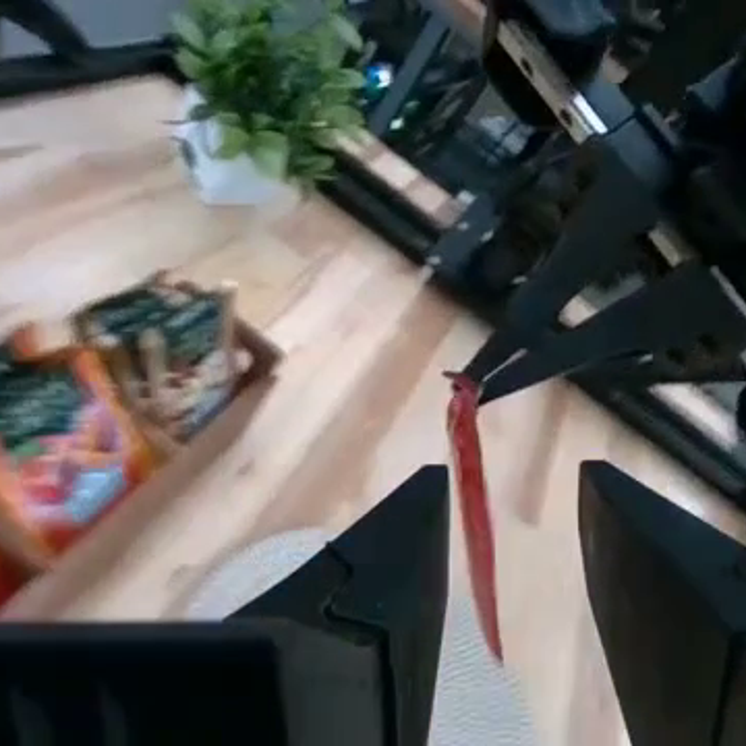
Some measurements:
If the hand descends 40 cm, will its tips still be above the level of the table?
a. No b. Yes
a
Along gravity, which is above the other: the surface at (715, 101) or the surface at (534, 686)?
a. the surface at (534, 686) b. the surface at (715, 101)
b
